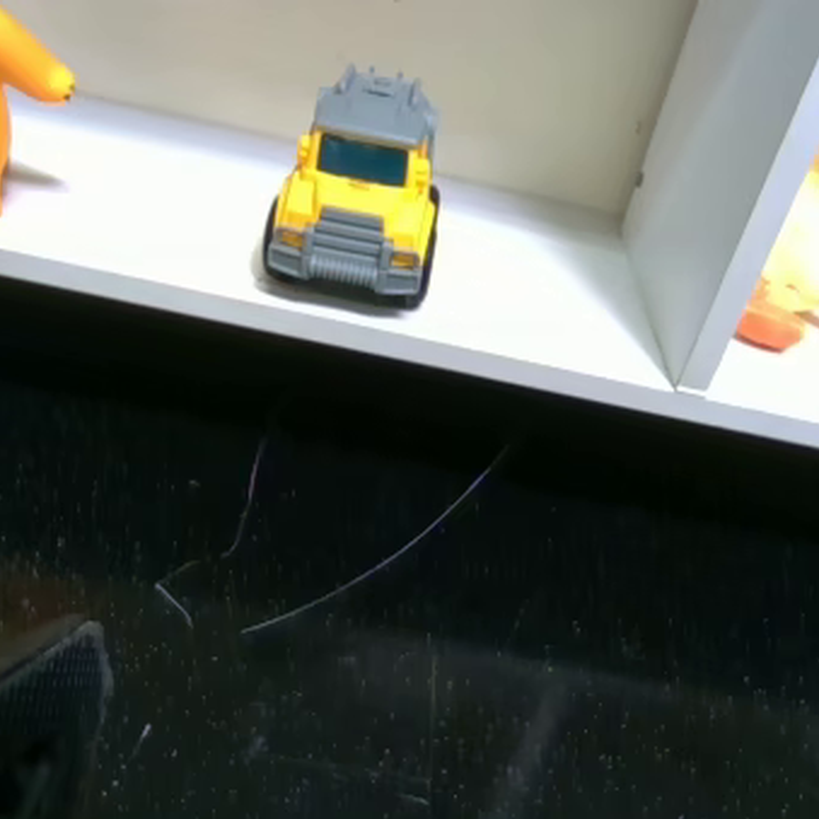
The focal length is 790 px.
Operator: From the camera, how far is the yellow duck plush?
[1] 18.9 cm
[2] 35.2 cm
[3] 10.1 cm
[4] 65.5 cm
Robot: 2
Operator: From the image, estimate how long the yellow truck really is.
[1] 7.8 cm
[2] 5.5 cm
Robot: 1
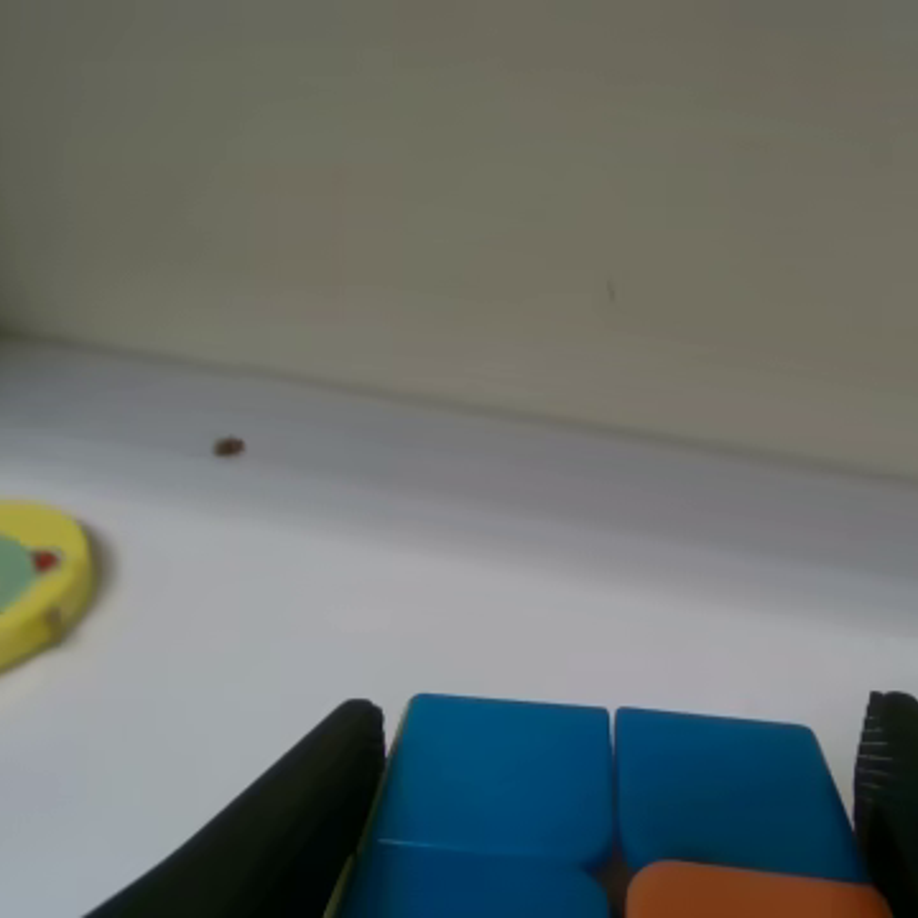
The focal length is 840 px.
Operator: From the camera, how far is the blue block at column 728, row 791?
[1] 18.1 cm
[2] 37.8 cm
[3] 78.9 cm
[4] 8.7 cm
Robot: 4
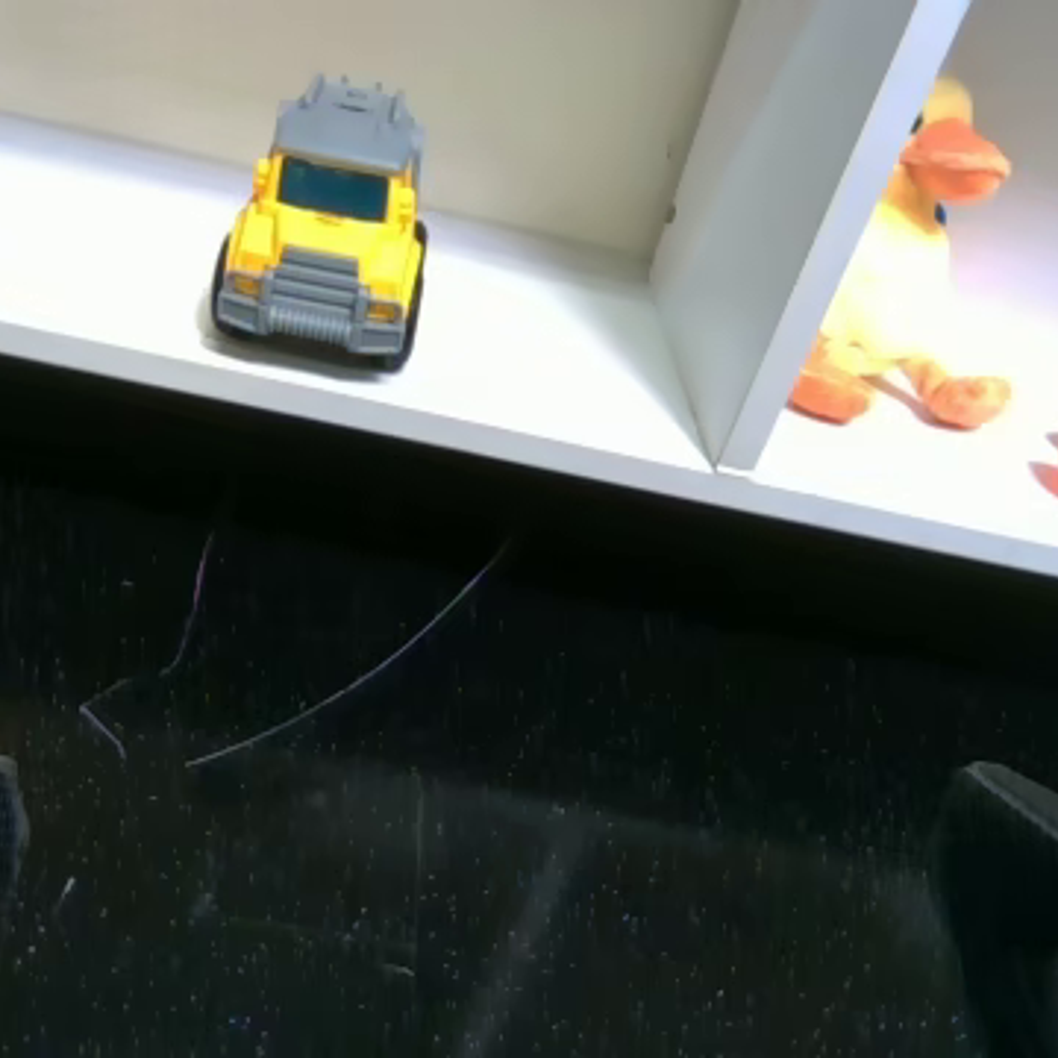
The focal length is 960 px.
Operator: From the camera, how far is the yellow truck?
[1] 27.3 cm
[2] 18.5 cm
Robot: 1
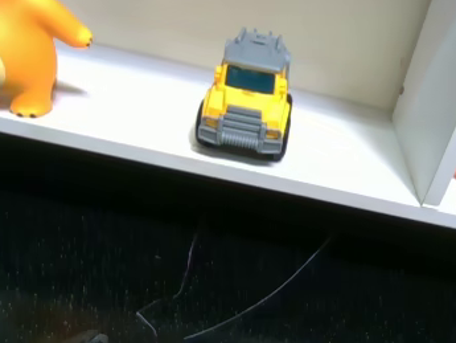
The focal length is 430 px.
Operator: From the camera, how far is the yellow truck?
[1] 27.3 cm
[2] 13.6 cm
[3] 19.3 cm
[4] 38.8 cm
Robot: 1
